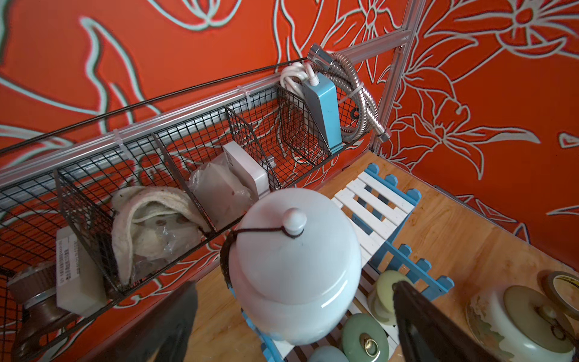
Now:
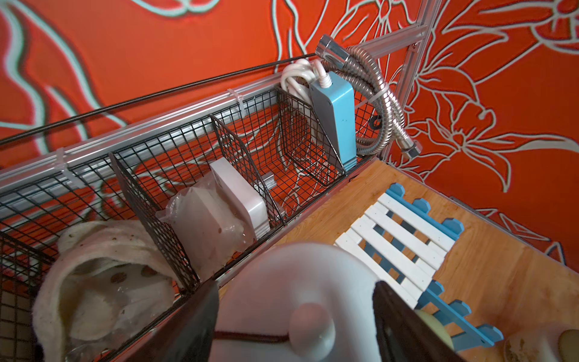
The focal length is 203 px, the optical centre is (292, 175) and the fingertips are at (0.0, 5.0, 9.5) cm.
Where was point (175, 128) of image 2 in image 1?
[198, 116]
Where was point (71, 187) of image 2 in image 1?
[124, 158]
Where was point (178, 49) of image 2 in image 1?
[201, 55]
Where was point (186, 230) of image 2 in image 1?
[206, 195]
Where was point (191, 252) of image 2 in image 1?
[210, 211]
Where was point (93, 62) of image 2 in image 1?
[141, 66]
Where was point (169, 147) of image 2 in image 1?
[192, 131]
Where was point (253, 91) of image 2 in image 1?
[257, 87]
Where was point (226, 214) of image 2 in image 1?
[237, 183]
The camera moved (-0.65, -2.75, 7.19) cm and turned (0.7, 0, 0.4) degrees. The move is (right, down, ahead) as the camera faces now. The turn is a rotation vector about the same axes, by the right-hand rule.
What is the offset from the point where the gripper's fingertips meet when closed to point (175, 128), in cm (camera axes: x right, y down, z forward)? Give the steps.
In image 1: (198, 116)
Lens distortion: small
Without the rotation = (198, 116) rotated by (-0.7, 0, -0.4) degrees = (198, 119)
Shift in x = 198 − 175 = 23 px
Pixels from centre = 198 − 292 = -94 px
Depth = (focal length × move right − pixels from centre × move ahead) ÷ shift = (203 × (-0.65) − (-94) × 7.19) ÷ 23 = (-131.95 − (-675.86)) ÷ 23 = 543.91 ÷ 23 = 23.6 cm
Right of the camera ≈ -13.6 cm
Down from the camera ≈ -5.1 cm
From the fingertips = (right, down, depth) − fingertips = (-13.6, -5.1, 23.6) − (0.0, 5.0, 9.5) = (-13.6, -10.1, 14.1) cm
Between the fingers? no
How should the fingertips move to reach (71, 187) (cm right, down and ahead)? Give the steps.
In image 1: (124, 158)
Lens distortion: small
Without the rotation = (124, 158) rotated by (-0.7, 0, -0.4) degrees = (124, 162)
Shift in x = 124 − 71 = 53 px
Pixels from centre = 124 − 292 = -168 px
Depth = (focal length × move right − pixels from centre × move ahead) ÷ shift = (203 × (-0.65) − (-168) × 7.19) ÷ 53 = (-131.95 − (-1207.92)) ÷ 53 = 1075.97 ÷ 53 = 20.3 cm
Right of the camera = (x − centre x) × depth ÷ focal length = (71 − 292) × 20.3 ÷ 203 = -22.1 cm
Down from the camera = (y − centre y) × depth ÷ focal length = (187 − 175) × 20.3 ÷ 203 = 1.2 cm
From the fingertips = (right, down, depth) − fingertips = (-22.1, 1.2, 20.3) − (0.0, 5.0, 9.5) = (-22.1, -3.8, 10.8) cm
Between the fingers? no
